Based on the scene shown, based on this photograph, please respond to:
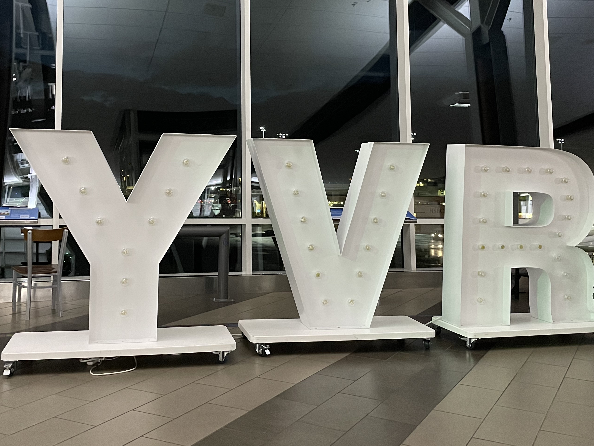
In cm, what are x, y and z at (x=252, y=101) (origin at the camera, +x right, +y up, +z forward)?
(-52, 143, 721)

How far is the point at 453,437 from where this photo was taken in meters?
2.94

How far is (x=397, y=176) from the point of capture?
4556 millimetres

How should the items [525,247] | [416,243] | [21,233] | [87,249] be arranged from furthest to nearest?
[416,243]
[21,233]
[525,247]
[87,249]

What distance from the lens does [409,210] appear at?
294 inches

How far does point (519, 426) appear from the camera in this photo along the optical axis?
3104 mm

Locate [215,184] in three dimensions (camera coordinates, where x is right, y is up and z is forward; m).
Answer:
(-0.93, 0.45, 7.12)

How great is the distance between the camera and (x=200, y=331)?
4.48 meters

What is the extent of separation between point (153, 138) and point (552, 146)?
5.05 metres

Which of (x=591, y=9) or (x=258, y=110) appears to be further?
(x=591, y=9)

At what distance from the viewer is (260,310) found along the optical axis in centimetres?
607

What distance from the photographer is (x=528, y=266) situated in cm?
477

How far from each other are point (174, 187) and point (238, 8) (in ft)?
12.8

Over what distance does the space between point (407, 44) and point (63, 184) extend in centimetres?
506

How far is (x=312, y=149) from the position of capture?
4.41m

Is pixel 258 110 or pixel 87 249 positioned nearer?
pixel 87 249

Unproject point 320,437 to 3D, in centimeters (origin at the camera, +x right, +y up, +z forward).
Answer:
(10, -97, 292)

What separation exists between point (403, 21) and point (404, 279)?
317 cm

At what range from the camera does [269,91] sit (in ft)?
23.8

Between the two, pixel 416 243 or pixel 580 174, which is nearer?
pixel 580 174

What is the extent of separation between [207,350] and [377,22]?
17.1 ft

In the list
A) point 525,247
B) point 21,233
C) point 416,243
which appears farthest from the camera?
point 416,243

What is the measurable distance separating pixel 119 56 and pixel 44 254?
2.31 meters
